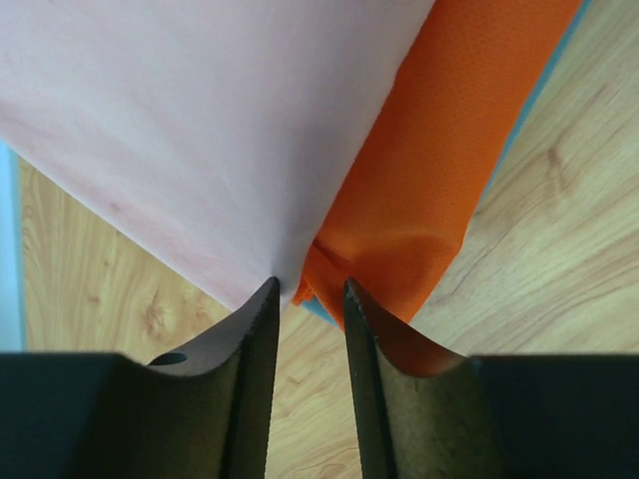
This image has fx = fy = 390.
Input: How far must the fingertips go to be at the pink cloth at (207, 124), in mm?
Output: 76 mm
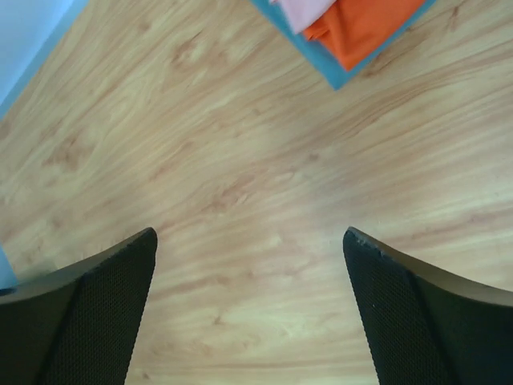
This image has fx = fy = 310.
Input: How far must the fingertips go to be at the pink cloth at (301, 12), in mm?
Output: 204 mm
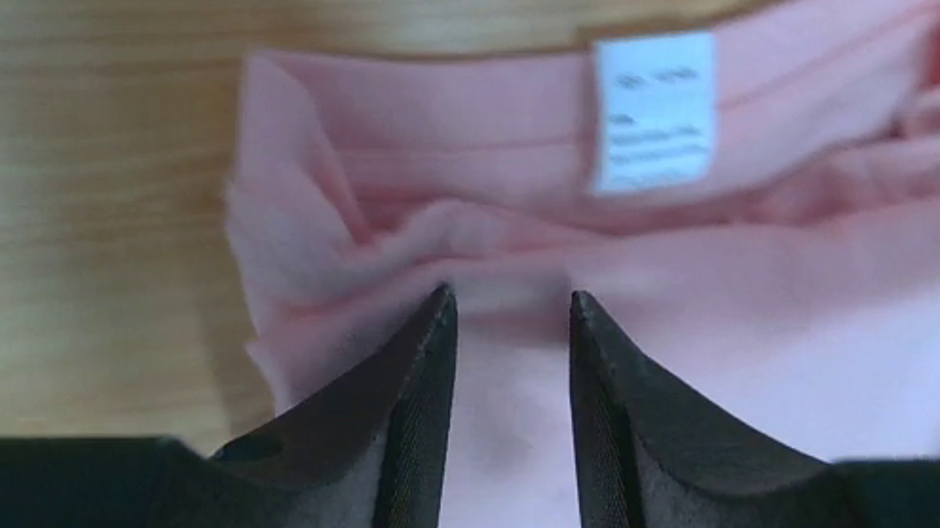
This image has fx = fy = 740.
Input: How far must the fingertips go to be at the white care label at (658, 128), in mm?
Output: 50 mm
